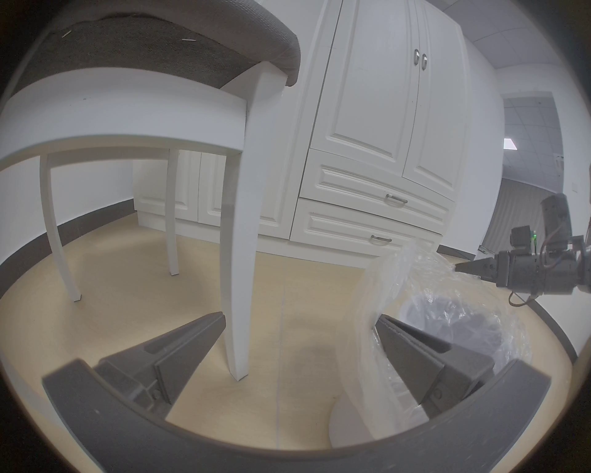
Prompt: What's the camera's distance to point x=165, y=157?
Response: ~29.5 cm

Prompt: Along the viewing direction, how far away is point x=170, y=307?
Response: ~31.9 cm

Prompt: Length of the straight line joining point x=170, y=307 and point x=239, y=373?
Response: ~25.1 cm

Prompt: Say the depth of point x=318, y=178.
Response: ~56.2 cm

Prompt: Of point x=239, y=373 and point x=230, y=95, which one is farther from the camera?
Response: point x=239, y=373

